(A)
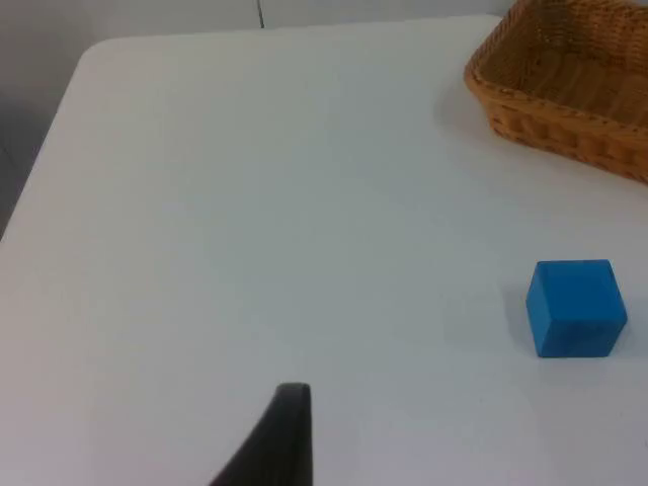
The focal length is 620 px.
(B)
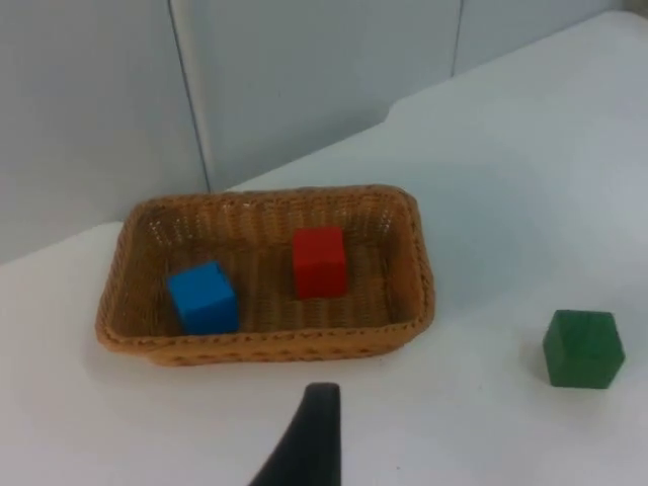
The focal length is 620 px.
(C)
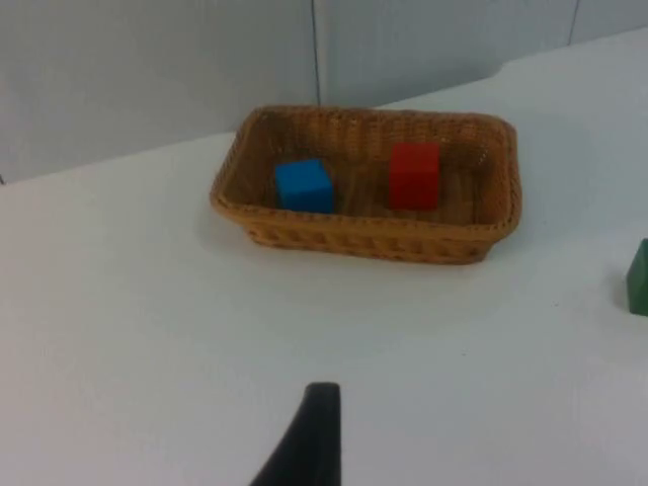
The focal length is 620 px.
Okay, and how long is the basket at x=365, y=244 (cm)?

Best guess, 29 cm.

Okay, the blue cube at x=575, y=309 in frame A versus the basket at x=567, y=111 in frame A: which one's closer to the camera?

The blue cube is closer.

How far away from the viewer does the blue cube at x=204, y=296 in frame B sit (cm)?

Roughly 55 cm from the viewpoint.

